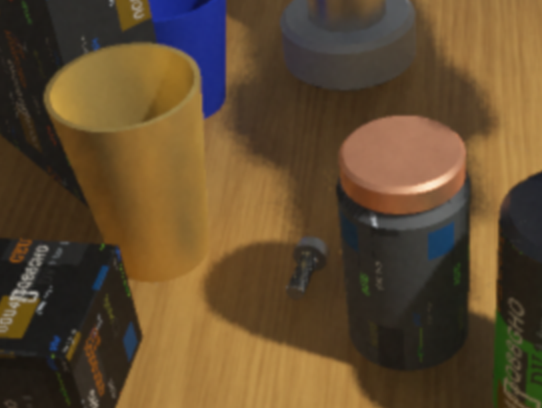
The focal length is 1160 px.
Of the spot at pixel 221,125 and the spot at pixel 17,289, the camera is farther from the spot at pixel 221,125.
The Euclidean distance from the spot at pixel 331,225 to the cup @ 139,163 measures 13.4 cm.
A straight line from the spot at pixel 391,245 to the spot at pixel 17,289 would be 17.7 cm long.
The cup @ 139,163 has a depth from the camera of 57.6 cm.
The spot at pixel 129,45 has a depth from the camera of 61.9 cm.
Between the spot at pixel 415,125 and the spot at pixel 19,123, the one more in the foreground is the spot at pixel 415,125.
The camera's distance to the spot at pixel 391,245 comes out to 50.9 cm.
